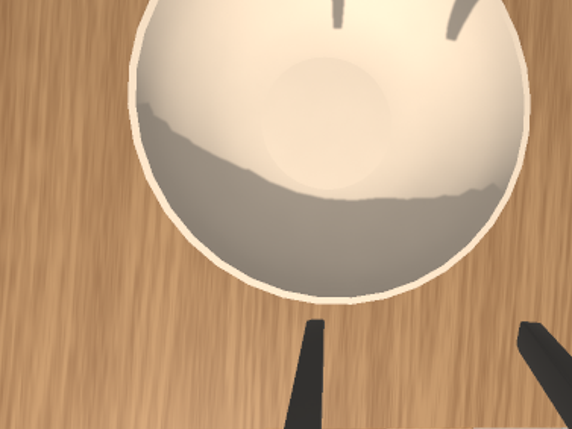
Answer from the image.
Q: Please state the horizontal and vertical adjustment that aligns the gripper's axis with the bowl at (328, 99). (in inches) Format: JSON Count right and down as positive.
A: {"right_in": -0.9, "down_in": -1.8}
Q: How far is the fingertip position from the spot at (313, 53) (inches)? Format: JSON
A: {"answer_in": 6.8}
Q: Horizontal and vertical move so the jaws point at the spot at (6, 185) (inches)? Format: JSON Use signs: + is right and down.
A: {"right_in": -7.2, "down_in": -0.2}
Q: Work out how far the bowl is from the camera's viewpoint. (in inches) Format: JSON
A: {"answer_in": 9.1}
Q: Depth of the spot at (6, 185) from the viewer (inches)? Format: JSON
A: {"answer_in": 8.4}
